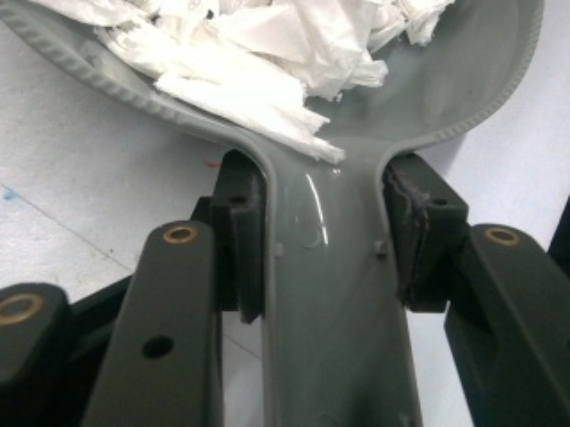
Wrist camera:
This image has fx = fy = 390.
What's the z-distance of the point at (8, 294) from the camera?
5.9 centimetres
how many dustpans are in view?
one
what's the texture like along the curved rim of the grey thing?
it has a row of small ridges along it.
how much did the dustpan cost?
i can't tell its price from a photo.
